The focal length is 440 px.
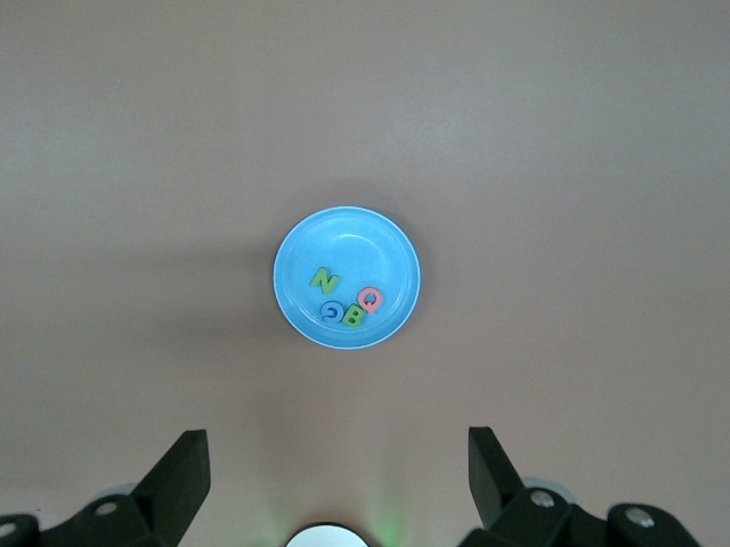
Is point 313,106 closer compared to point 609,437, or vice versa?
point 313,106

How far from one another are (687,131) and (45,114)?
84.6 centimetres

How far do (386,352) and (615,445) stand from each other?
1.274 feet

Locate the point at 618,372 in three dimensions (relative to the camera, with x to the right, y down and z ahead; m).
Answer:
(0.374, 0.144, 0.651)

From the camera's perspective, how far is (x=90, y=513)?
0.10 metres

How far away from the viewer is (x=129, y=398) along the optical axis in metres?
0.66

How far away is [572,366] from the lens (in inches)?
25.55

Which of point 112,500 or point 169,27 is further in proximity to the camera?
point 169,27

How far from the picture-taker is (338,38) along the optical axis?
55.5 centimetres

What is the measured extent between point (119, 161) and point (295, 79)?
10.28 inches

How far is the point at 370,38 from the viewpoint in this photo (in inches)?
21.84

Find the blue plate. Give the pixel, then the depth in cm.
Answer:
(348, 237), 60.5 cm

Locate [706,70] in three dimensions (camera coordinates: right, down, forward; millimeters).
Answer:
(435, -264, 562)

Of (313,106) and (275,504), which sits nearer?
(313,106)

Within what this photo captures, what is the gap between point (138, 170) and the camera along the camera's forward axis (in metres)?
0.59

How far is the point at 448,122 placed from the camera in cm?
57.7

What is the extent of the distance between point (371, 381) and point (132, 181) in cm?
43.4

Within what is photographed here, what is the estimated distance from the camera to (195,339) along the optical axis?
2.101ft
